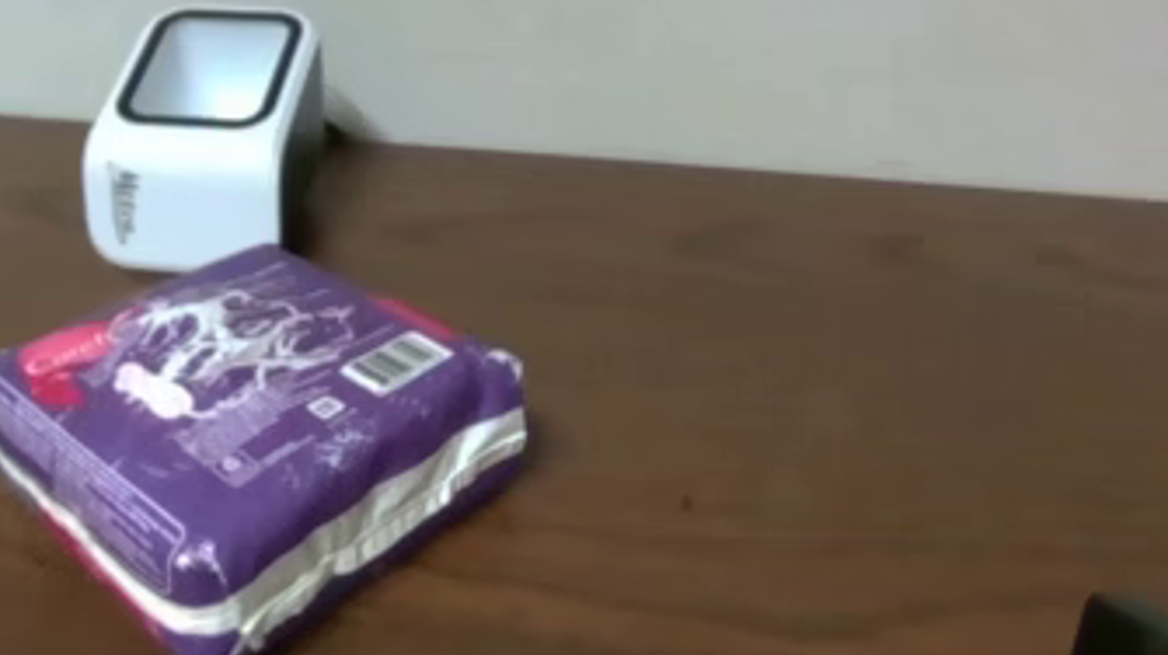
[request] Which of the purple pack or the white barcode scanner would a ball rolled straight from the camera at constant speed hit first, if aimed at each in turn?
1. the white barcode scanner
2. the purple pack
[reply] 2
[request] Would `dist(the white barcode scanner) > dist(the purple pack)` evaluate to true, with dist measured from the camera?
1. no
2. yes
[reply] 2
